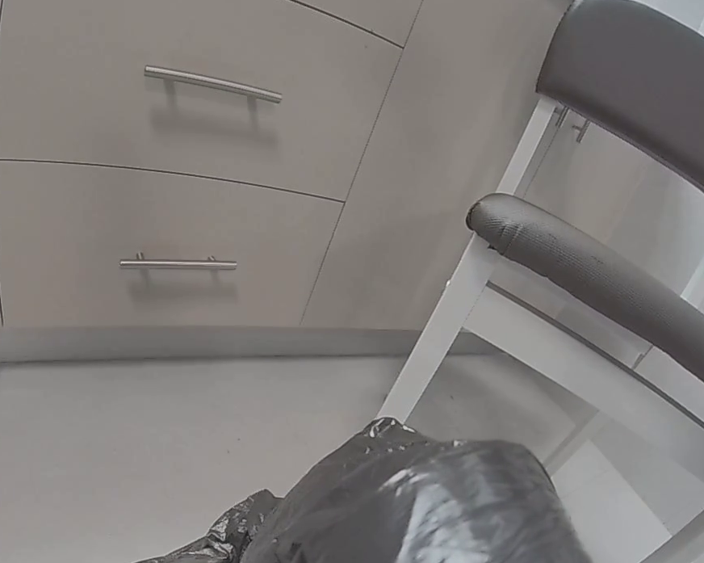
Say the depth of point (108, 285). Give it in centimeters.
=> Its depth is about 49.2 centimeters.
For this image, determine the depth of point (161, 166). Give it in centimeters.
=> I'd say 46.0 centimeters.
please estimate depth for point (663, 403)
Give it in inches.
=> 11.2 inches or so.
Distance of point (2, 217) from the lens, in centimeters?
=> Estimated at 38.0 centimeters.
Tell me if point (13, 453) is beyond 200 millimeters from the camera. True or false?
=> true
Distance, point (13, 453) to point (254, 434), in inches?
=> Roughly 13.6 inches.
